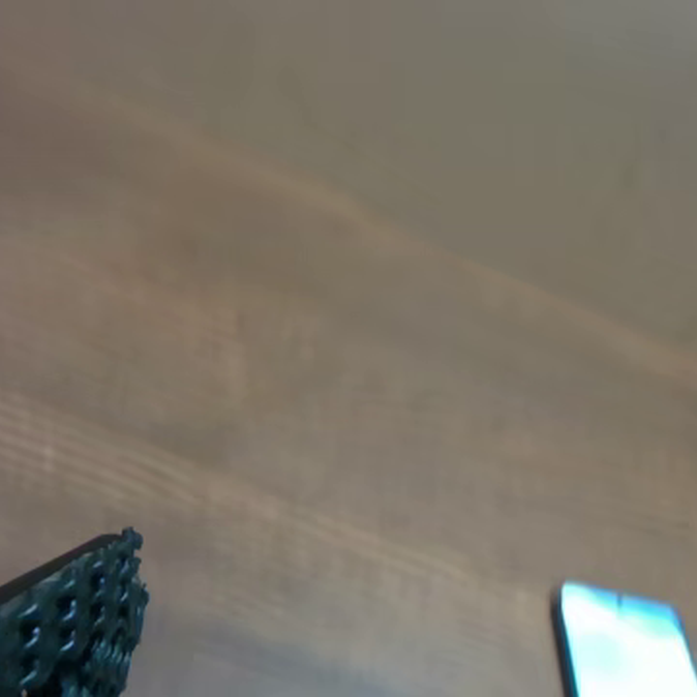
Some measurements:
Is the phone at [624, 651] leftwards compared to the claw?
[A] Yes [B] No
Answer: B
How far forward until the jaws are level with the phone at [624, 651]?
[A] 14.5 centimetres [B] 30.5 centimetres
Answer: A
